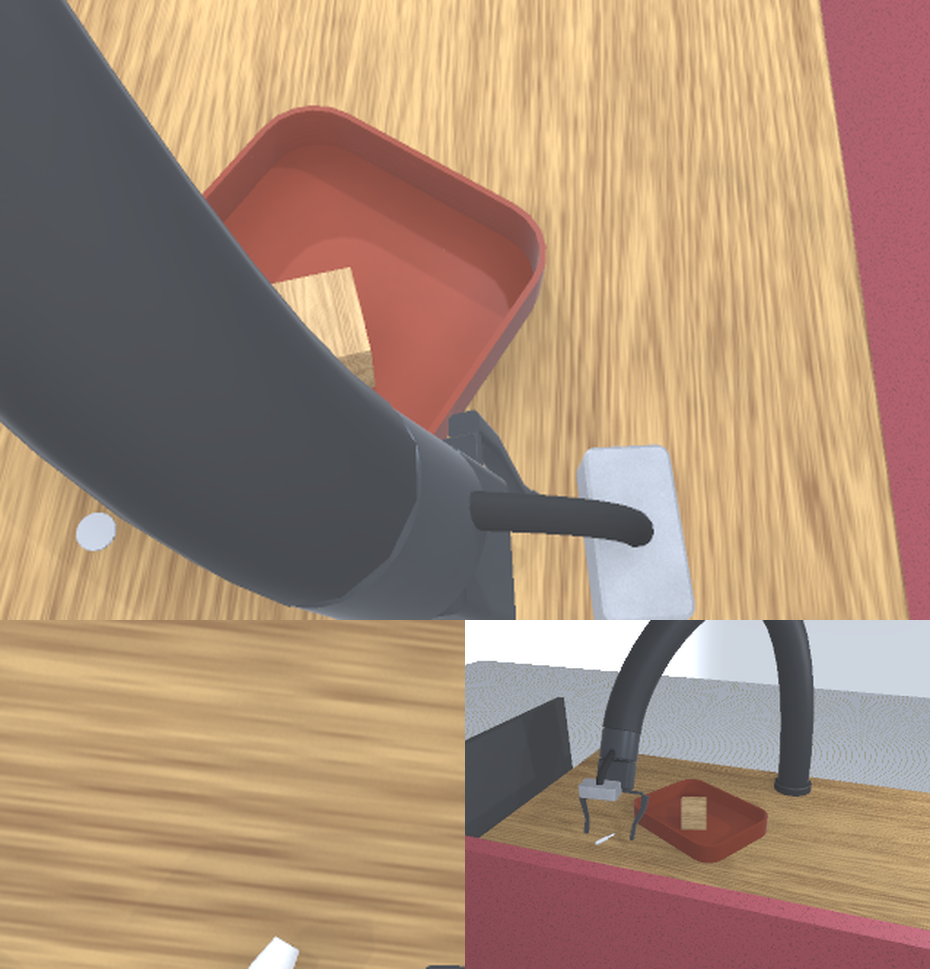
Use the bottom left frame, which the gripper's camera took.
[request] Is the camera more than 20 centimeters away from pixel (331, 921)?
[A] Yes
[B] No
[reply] B
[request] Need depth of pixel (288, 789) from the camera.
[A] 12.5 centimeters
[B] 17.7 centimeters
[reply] A
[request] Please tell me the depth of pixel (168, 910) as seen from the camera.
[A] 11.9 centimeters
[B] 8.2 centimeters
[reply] A
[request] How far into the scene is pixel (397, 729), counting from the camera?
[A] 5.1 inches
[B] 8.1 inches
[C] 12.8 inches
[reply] A
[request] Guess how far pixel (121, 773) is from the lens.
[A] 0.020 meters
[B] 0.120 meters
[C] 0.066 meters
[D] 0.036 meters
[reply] B
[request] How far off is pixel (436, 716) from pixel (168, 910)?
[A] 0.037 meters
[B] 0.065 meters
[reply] B
